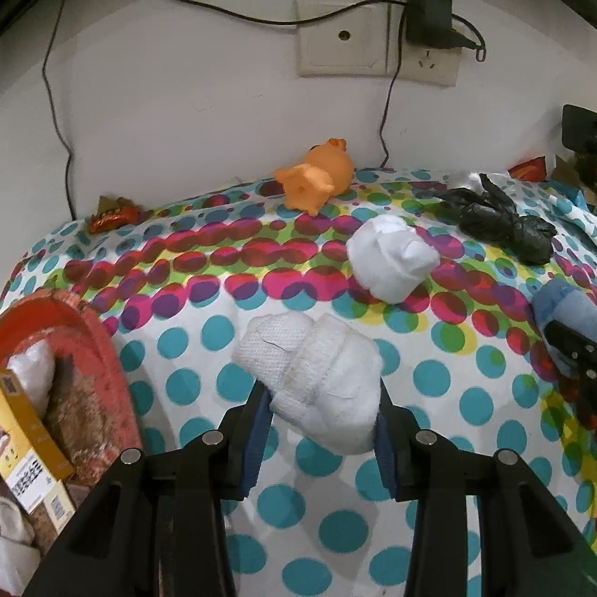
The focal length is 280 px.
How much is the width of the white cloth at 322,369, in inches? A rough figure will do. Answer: About 2in
